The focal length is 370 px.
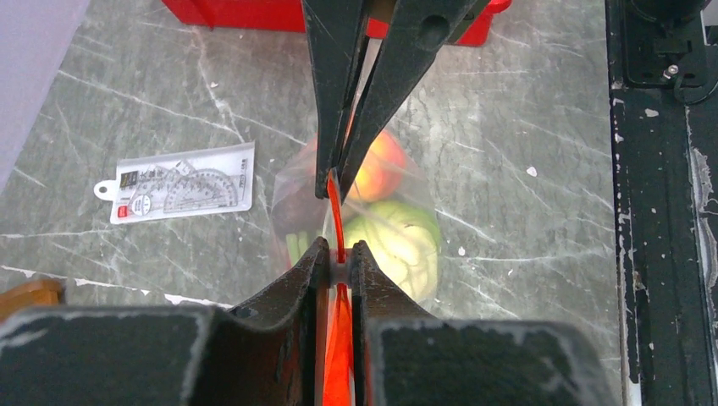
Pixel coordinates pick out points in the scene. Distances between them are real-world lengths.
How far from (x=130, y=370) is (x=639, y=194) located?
1.356ft

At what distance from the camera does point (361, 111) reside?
11.7 cm

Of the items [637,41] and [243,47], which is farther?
[243,47]

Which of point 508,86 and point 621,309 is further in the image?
point 508,86

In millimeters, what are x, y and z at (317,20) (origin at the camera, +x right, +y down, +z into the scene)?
(-11, -50, 98)

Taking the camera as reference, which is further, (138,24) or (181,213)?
(138,24)

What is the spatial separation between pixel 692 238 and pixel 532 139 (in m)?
0.159

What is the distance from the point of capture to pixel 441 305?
0.335m

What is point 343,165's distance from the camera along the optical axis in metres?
0.133

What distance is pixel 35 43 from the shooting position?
0.486 metres

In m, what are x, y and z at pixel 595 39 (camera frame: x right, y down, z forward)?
(0.257, -0.180, 0.391)

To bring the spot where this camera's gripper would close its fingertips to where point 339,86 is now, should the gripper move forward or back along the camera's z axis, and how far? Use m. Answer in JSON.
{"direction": "back", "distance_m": 0.037}

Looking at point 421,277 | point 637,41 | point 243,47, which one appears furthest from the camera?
point 243,47

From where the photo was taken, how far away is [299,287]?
0.310 feet

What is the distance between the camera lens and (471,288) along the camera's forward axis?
13.20 inches

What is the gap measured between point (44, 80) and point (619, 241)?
720mm

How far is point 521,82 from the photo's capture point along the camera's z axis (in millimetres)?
390

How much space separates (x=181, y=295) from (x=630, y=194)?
1.480ft

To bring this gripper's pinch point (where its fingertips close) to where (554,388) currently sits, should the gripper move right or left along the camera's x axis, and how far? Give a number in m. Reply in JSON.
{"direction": "right", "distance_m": 0.022}

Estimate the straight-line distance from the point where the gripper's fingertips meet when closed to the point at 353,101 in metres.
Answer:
0.060

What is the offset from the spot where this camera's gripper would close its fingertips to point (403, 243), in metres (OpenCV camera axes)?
(0.040, 0.011, 0.129)

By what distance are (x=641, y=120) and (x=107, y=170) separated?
594mm

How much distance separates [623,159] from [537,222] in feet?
0.342

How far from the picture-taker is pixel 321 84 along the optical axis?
0.112 m

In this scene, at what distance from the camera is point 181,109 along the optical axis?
454mm

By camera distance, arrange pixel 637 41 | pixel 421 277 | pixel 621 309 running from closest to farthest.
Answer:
pixel 421 277, pixel 621 309, pixel 637 41

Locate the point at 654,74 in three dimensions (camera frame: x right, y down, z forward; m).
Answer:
(0.294, -0.131, 0.359)
